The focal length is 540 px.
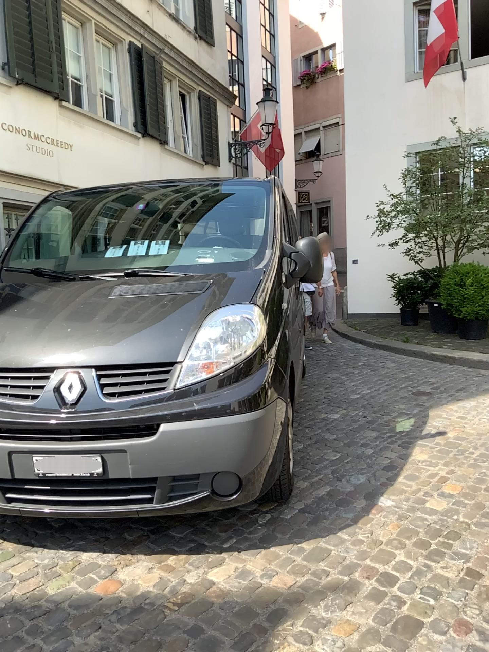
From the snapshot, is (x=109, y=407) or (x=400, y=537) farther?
(x=400, y=537)

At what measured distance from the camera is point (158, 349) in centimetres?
261

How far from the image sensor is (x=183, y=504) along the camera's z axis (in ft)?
8.00

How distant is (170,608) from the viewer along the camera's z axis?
208 cm

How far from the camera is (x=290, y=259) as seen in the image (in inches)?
126

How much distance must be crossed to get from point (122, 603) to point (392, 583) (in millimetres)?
1081

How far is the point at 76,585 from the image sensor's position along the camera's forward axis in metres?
2.27

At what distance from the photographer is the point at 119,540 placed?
104 inches

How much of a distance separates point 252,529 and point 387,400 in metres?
2.50

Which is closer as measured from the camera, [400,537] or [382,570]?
[382,570]

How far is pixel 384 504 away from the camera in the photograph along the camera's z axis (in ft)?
9.45

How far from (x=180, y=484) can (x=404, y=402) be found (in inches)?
114

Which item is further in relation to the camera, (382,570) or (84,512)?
(84,512)

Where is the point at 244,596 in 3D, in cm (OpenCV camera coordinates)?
(0, 108, 214)

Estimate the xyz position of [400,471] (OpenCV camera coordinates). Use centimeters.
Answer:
(94, 90, 331)

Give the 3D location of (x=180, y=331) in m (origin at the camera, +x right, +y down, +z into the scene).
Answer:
(-0.33, 0.04, 2.73)

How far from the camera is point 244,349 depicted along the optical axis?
263 centimetres

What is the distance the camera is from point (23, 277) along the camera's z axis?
3.14 metres

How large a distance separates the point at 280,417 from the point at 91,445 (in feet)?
2.80

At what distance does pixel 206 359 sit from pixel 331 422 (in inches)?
79.6

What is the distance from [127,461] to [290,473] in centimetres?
105
